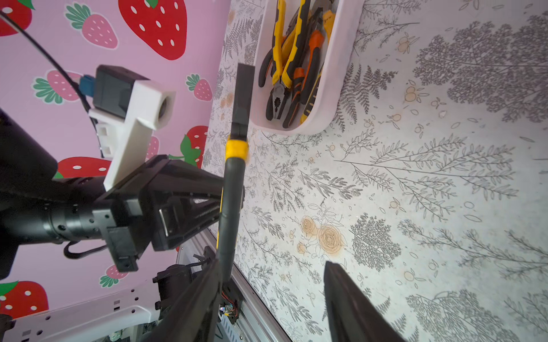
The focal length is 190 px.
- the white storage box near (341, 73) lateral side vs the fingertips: right
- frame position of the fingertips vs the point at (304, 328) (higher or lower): higher
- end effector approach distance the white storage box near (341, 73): 0.230 m
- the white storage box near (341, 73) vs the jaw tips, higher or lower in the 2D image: higher
